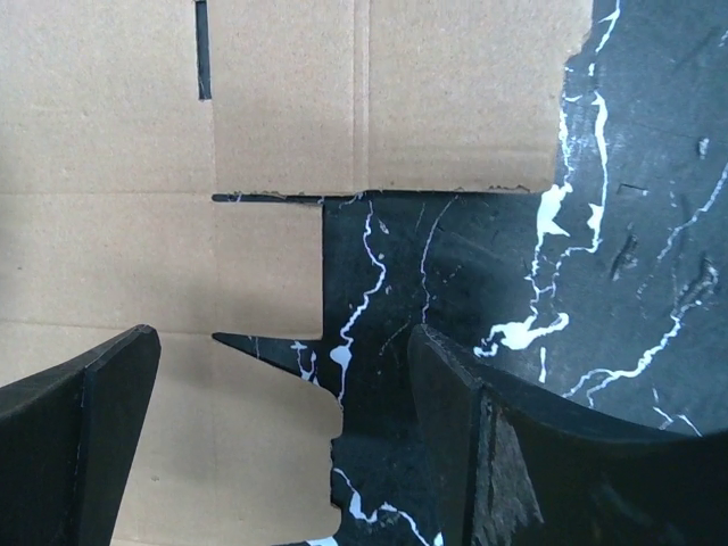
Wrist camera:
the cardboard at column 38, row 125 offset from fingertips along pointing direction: 0.072 metres
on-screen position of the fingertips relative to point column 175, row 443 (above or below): Above
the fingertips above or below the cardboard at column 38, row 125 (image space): Below
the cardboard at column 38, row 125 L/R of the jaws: Left
